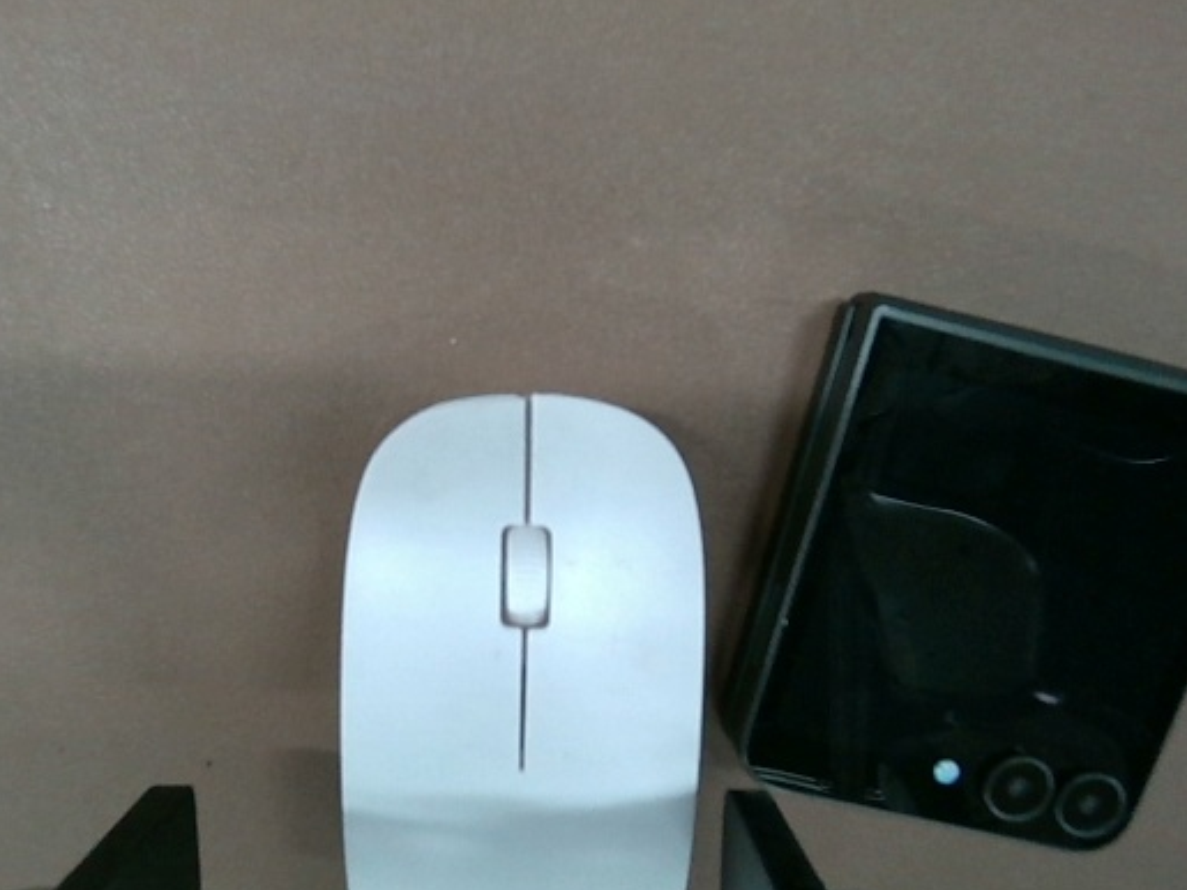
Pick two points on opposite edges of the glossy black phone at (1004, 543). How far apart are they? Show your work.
Physical size ≈ 8.2 cm
Endpoints: (928, 818), (1061, 340)
Size in the image = sqrt((1061 - 928)^2 + (818 - 340)^2) = 496 px
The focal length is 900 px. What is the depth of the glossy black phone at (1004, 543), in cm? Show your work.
Distance from the camera = focal length * physical size / size in the image = 900 * 8.2 / 496 = 14.9 cm
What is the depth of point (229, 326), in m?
0.148
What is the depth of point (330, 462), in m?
0.152
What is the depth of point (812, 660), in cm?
14.7
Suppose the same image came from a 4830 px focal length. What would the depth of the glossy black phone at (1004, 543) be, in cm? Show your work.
Distance from the camera = focal length * physical size / size in the image = 4830 * 8.2 / 496 = 79.9 cm
